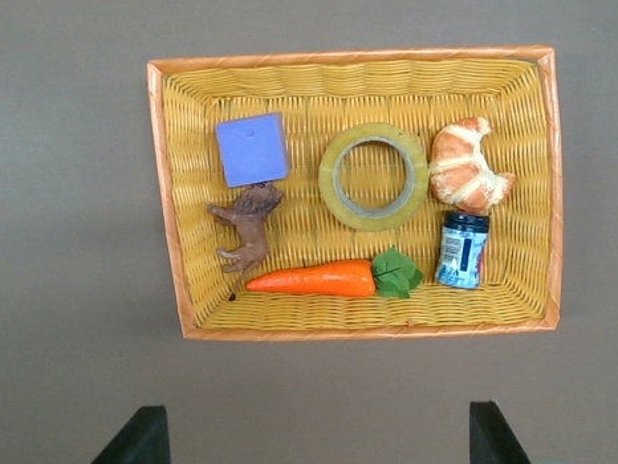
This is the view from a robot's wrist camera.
The Euclidean distance from the gripper fingertips to the tape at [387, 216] is three hundred eighty-eight millimetres.
Relative to where the jaws point in the wrist view, the yellow tray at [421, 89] is one hundred fifty-seven millimetres up.
Measured left/right from the fingertips, the yellow tray sits eighty-five millimetres to the right.
Only counting the approach direction, the yellow tray is forward of the fingertip plane by three hundred ninety-seven millimetres.
